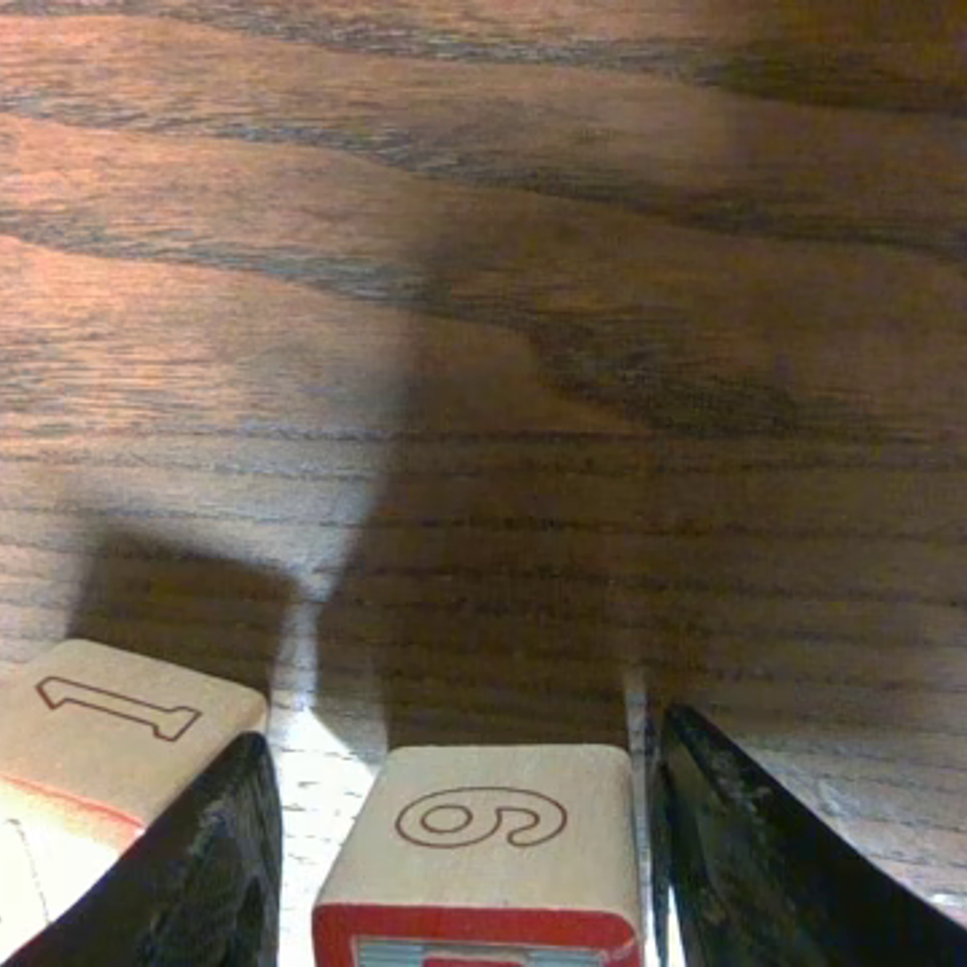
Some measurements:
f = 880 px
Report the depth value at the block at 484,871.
3.1 in
